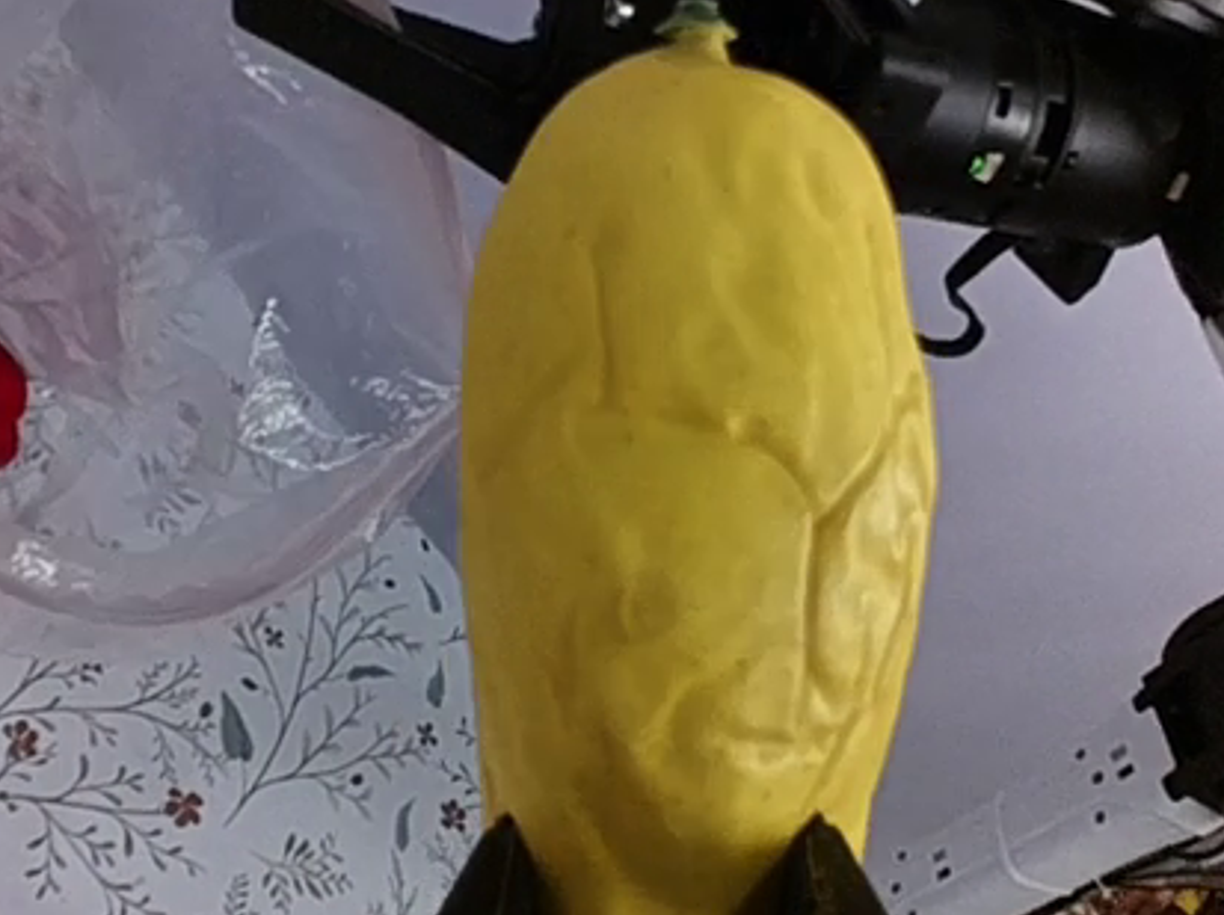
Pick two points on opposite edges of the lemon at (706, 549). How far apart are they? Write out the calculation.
Physical size ~ 4.0 cm
Edges: (463, 549), (926, 549)
Apparent size = 926 - 463 = 463 px
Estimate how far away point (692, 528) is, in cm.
7.6
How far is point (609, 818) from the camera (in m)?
0.07
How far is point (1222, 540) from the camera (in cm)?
59.6
